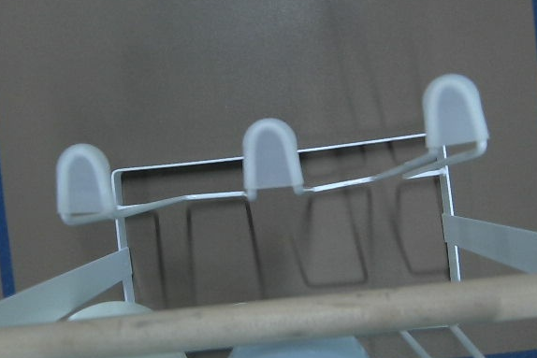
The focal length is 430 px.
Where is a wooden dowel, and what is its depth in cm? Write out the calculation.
Location: (513, 297)
Endpoints: (260, 301), (264, 342)
Apparent size = sqrt((264 - 260)^2 + (342 - 301)^2) = 41 px
Actual size: about 1.2 cm
Depth = focal length * actual size / apparent size = 430 * 1.2 / 41 = 12.6 cm
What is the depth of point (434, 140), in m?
0.148
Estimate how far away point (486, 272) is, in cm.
30.0
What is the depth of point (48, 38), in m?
0.313
